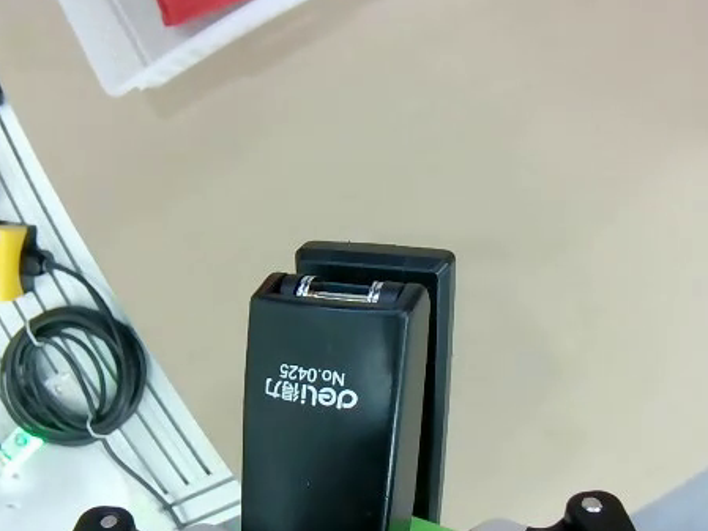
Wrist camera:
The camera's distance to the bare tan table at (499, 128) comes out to 38.8 cm.
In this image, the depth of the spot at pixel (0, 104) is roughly 50.0 cm.
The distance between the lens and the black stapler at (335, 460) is 8.6 cm.
